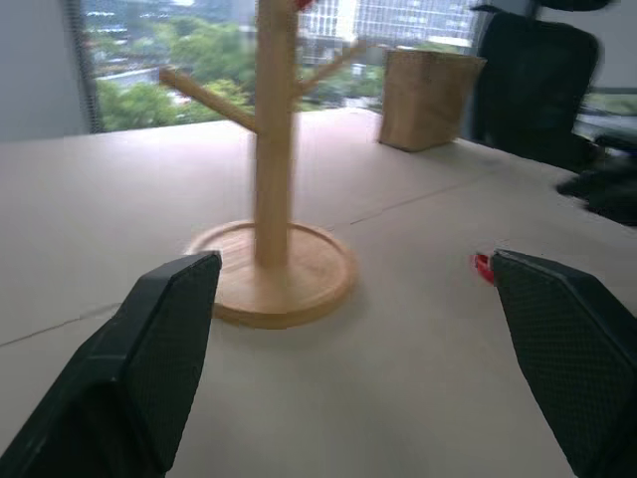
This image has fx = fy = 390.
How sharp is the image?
Somewhat blurry
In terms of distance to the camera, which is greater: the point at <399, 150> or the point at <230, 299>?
the point at <399, 150>
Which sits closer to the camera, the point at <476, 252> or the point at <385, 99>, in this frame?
the point at <476, 252>
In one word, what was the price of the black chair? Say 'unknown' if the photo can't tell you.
Unknown
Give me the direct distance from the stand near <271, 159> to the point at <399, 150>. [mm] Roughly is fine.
421 millimetres
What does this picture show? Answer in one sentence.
A wooden stand with a round base and angled pegs sits on a pale tabletop between two dark gripper fingers, with a brown box-like object, a black chair and a window behind it.
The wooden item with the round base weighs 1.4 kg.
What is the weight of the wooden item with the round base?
1.4 kg
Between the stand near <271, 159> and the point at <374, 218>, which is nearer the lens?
the stand near <271, 159>
